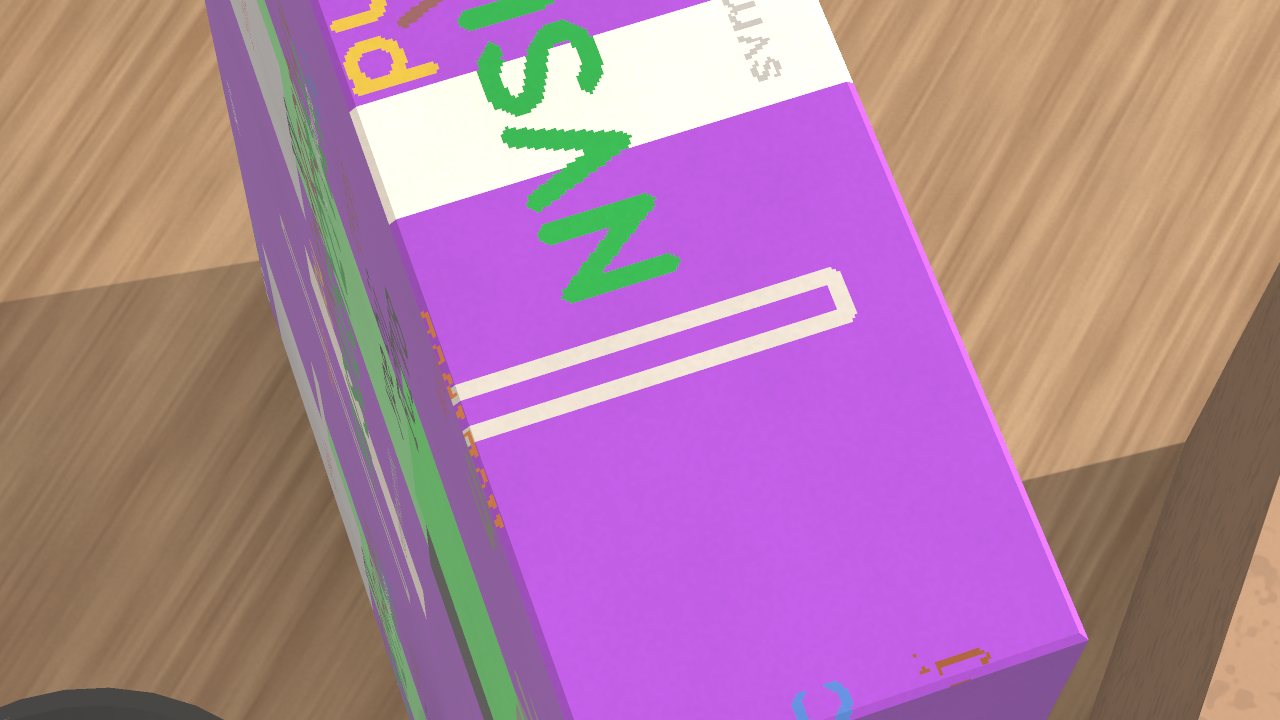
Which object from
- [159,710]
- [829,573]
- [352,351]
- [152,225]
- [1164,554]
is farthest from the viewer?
[152,225]

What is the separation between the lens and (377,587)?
58.2cm

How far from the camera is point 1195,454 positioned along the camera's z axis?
59.9 centimetres

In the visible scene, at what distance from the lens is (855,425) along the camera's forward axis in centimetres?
31.8

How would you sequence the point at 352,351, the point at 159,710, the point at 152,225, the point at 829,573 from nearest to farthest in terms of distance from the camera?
the point at 829,573
the point at 352,351
the point at 159,710
the point at 152,225

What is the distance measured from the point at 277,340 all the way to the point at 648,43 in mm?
327

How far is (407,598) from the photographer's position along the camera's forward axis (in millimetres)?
500

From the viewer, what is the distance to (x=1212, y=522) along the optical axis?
0.49 meters

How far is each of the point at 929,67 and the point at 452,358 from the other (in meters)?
0.37

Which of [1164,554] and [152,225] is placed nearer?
[1164,554]

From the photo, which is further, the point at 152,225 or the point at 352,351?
the point at 152,225

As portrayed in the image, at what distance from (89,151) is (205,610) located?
10.7cm

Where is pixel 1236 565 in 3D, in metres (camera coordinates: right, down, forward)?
(0.081, 0.028, 0.424)

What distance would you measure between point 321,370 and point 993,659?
249 mm

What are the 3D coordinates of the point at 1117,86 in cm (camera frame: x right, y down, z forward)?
(10.4, -5.9, 67.9)

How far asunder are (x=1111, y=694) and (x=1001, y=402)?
0.285 feet

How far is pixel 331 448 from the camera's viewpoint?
58.9cm

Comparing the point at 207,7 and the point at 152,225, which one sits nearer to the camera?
the point at 207,7

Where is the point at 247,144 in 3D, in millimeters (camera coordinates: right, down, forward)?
(-69, -38, 547)

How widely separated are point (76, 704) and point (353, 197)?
175 mm

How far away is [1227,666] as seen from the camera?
1.310ft

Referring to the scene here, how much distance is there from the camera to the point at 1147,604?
0.58m

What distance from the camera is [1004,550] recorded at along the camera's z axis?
31.3cm
